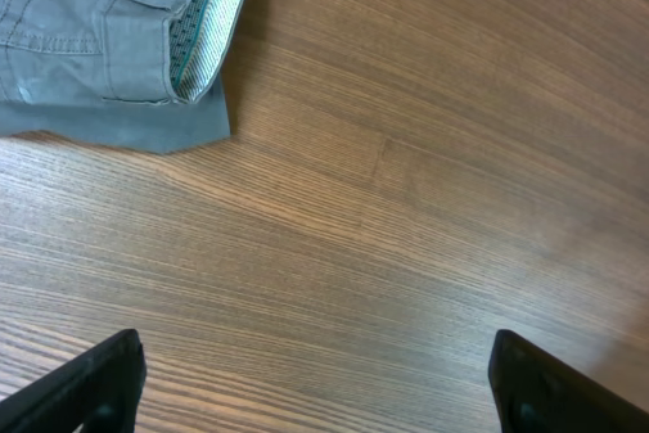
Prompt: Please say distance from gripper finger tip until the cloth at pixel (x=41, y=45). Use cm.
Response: About 24.1 cm.

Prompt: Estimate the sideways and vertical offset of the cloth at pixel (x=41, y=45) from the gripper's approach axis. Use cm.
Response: Left: 15.6 cm, up: 5.0 cm.

